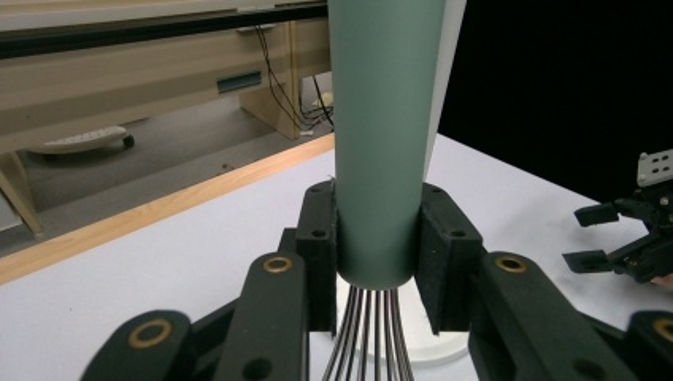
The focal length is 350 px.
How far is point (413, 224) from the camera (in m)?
0.090
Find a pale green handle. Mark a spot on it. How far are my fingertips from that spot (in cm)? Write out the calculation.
Where the fingertips would meet: pixel (367, 196), depth ≈ 11.2 cm
Pale green handle: pixel (384, 30), depth ≈ 6.8 cm
Ahead = object depth − fingertip depth = 6.8 − 11.2 = -4.4 cm
Right of the fingertips ≈ 0.0 cm
Down from the fingertips ≈ -3.4 cm
Total distance = √(ahead² + right² + down²) = √((-4.4)² + 0.0² + (-3.4)²) = 5.6 cm
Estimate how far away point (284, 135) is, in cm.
191.0
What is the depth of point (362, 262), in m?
0.092
